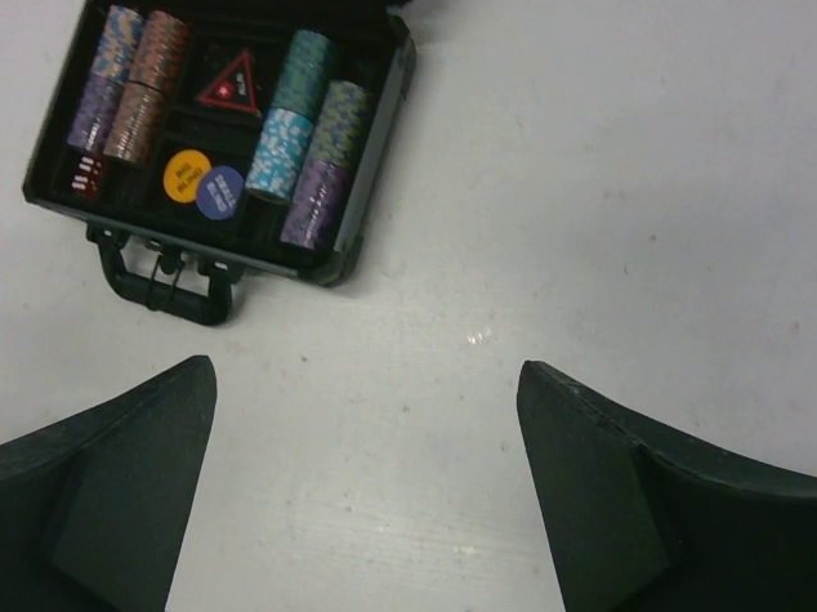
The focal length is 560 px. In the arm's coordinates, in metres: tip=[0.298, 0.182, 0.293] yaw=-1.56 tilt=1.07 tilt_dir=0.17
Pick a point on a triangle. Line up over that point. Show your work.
Triangle: pixel (230, 93)
Going straight down, the gripper lands at: (478, 389)
Offset right in the picture ≈ -0.210 m
Offset up in the picture ≈ 0.265 m
Picture right, in the arm's axes = (cos(yaw), sin(yaw)) = (cos(-1.56), sin(-1.56)) = (0.011, -1.000)
Picture up, in the arm's axes = (-sin(yaw), cos(yaw)) = (1.000, 0.011)
Move = offset right × picture right + offset up × picture up = -0.210 × (0.011, -1.000) + 0.265 × (1.000, 0.011) = (0.263, 0.213) m
Target = tip + move = (0.298, 0.182) + (0.263, 0.213) = (0.561, 0.395) m
Distance to move = √(0.263² + 0.213²) = 0.338 m
Lined up before moving (within 0.02 m)? 0.338 ≥ 0.02, so no
